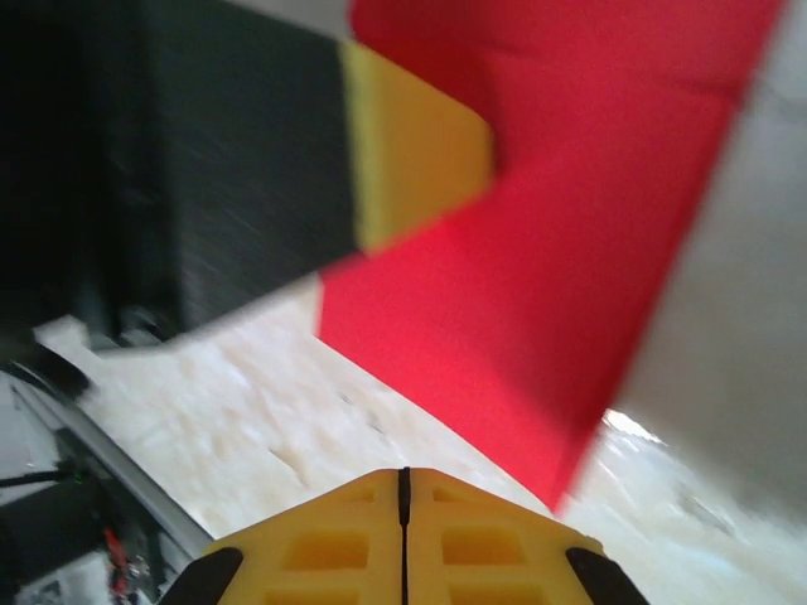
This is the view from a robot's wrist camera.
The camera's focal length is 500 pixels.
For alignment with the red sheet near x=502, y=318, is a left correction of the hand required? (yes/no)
no

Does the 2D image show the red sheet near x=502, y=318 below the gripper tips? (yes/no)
No.

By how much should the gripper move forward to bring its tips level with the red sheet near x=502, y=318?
Close to 3.8cm.

